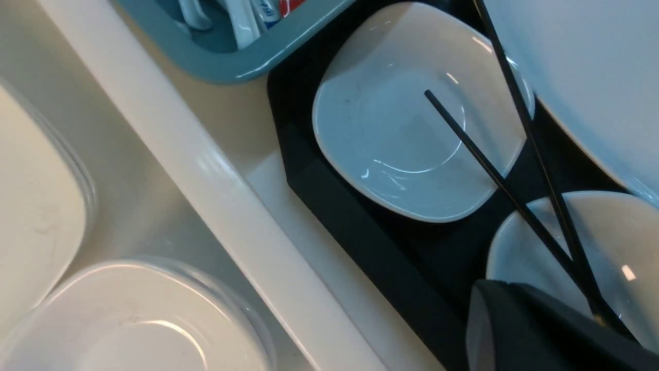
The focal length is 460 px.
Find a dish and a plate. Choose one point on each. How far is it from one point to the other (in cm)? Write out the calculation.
Dish: pixel (389, 145), depth ≈ 30.0 cm
Plate: pixel (587, 55), depth ≈ 31.9 cm
Offset across the image ≈ 15.0 cm
Depth offset = 31.9 - 30.0 = 1.9 cm
Distance = √(offset across the image² + depth offset²) = √(15.0² + 1.9²) = 15.1 cm
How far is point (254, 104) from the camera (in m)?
0.299
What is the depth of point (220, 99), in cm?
29.8
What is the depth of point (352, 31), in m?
0.300
